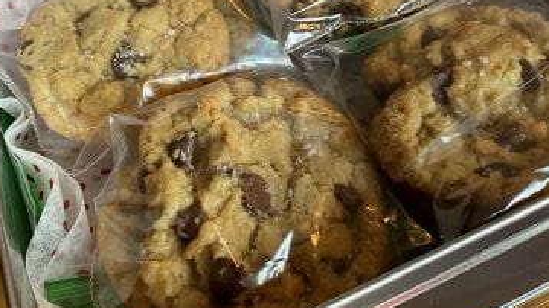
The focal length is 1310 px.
How far into the scene is the clear plastic bag near column 241, row 214, counting from the camera (cm)? Answer in a sentence.
The clear plastic bag near column 241, row 214 sits 40.1 cm from the camera.
